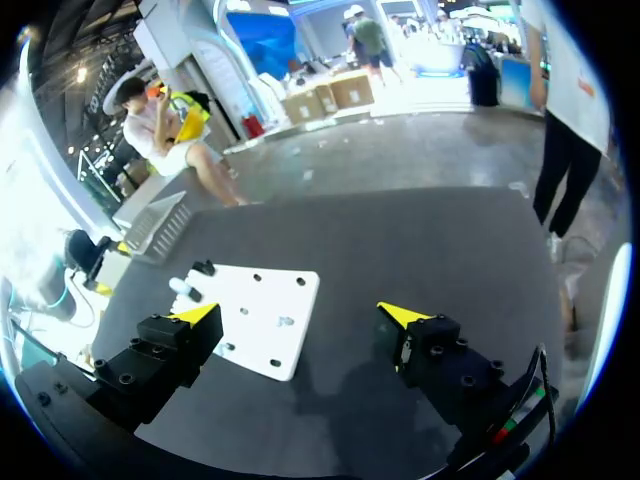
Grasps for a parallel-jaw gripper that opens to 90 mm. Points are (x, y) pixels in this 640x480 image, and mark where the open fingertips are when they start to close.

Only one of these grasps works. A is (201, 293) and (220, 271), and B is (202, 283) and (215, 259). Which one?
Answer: B

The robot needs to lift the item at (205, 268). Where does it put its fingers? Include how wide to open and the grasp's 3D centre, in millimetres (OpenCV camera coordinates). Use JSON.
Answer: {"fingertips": [[196, 282], [215, 261]], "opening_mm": 59, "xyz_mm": [-204, 78, 386]}

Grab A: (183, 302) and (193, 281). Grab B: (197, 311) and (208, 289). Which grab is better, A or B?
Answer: A

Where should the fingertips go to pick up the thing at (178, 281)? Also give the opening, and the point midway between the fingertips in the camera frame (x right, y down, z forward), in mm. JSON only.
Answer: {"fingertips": [[182, 302], [193, 282]], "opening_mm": 46, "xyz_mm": [-229, 113, 349]}

